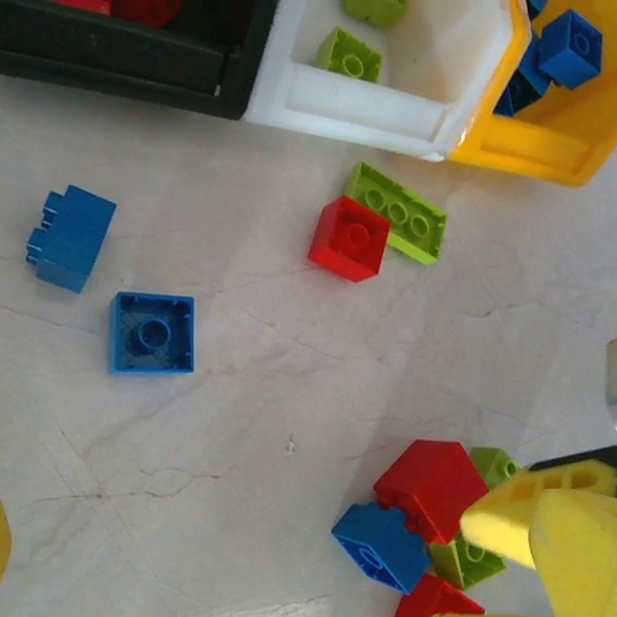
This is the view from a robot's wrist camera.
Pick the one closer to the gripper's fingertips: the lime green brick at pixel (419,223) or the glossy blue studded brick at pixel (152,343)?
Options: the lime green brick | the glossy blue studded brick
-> the glossy blue studded brick
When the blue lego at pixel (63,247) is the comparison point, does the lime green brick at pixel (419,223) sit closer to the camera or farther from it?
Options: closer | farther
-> farther
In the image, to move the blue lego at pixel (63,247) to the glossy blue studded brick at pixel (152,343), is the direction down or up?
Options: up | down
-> down
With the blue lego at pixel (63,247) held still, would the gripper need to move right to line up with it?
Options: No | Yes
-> No
